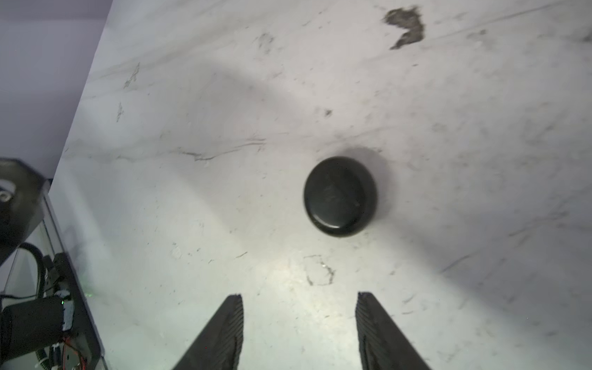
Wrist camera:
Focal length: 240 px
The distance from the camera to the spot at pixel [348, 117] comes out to 17 centimeters.
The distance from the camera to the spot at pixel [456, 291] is 13 centimeters.
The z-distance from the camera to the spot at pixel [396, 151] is 15 centimeters.
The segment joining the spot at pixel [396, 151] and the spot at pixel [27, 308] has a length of 48 centimeters.
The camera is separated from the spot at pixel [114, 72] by 38 centimeters.
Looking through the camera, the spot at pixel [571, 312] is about 11 centimeters away.
